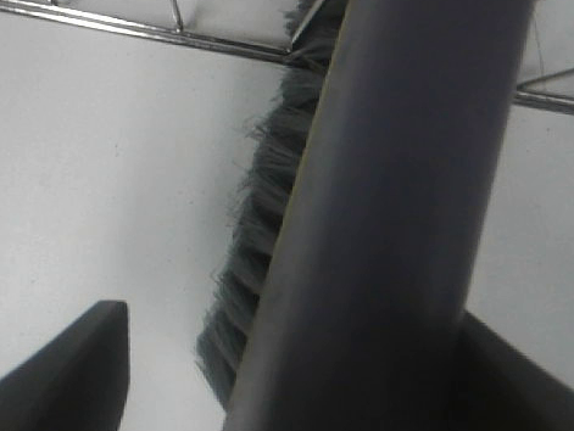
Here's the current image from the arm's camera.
Q: Give the pixel coordinates of the black bristles.
A: column 260, row 219
Q: At what distance from the camera does the surface at column 105, row 76 appear? Answer in a sentence.
A: I'd estimate 0.189m.
